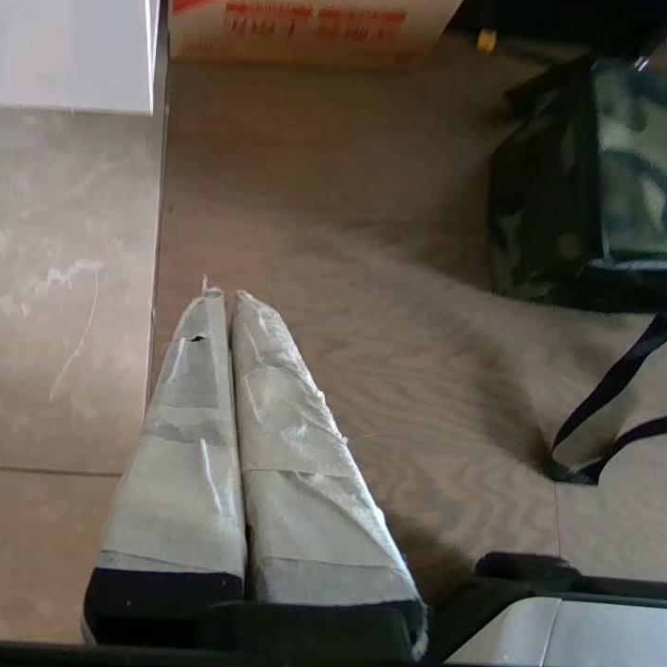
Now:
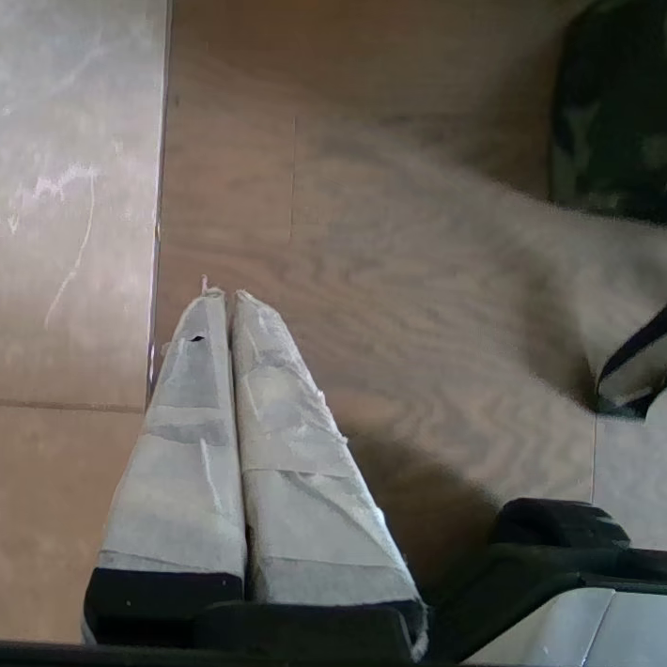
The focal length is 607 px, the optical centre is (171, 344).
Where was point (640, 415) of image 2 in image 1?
[593, 482]
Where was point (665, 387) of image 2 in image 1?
[612, 455]
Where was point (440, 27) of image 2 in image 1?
[389, 152]
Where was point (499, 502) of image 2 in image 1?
[472, 563]
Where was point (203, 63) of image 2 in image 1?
[192, 178]
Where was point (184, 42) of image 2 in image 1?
[177, 161]
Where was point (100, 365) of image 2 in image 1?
[99, 435]
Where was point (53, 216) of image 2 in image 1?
[61, 302]
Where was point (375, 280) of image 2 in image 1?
[346, 359]
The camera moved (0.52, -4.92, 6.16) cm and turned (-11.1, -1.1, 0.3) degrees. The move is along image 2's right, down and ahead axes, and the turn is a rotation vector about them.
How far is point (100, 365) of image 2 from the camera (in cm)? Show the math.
In image 1: (99, 435)
Lens distortion: small
With the camera's turn undone = (99, 435) rotated by (11.1, 1.1, -0.3) degrees = (112, 317)
Parallax in y = 317 - 365 = -48 px
Pixels from centre = 317 - 344 = -27 px
Depth = (focal length × move down - pixels from centre × move ahead) / parallax = (607 × (-4.92) - (-27) × 6.16) / (-48) = (-2986.44 - (-166.32)) / (-48) = -2820.12 / (-48) = 58.8 cm
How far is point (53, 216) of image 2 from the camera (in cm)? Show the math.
In image 1: (61, 302)
Lens distortion: small
With the camera's turn undone = (61, 302) rotated by (11.1, 1.1, -0.3) degrees = (69, 182)
Parallax in y = 182 - 216 = -34 px
Pixels from centre = 182 - 344 = -162 px
Depth = (focal length × move down - pixels from centre × move ahead) / parallax = (607 × (-4.92) - (-162) × 6.16) / (-34) = (-2986.44 - (-997.92)) / (-34) = -1988.52 / (-34) = 58.5 cm
